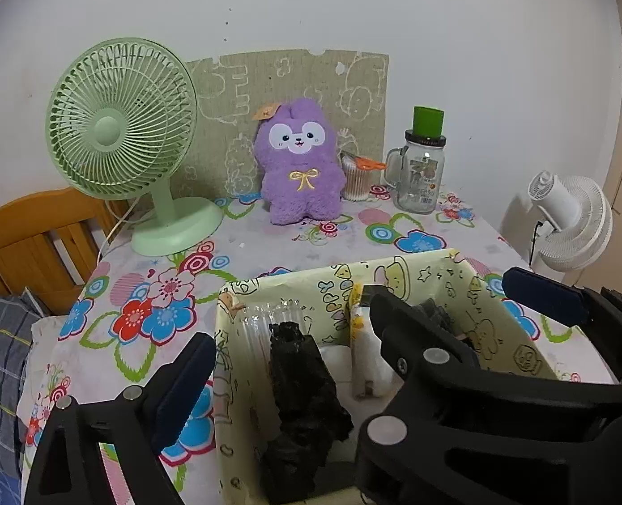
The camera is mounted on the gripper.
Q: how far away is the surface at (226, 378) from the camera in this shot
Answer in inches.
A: 5.2 inches.
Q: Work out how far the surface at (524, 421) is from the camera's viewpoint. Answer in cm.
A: Close to 4.1 centimeters.
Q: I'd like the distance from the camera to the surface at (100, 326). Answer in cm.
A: Maybe 26.7 centimeters.
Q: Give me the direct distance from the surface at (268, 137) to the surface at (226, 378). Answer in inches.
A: 15.0 inches
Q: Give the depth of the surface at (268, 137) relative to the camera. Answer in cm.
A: Roughly 41.6 centimeters from the viewpoint.
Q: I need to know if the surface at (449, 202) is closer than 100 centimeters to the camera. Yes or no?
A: Yes
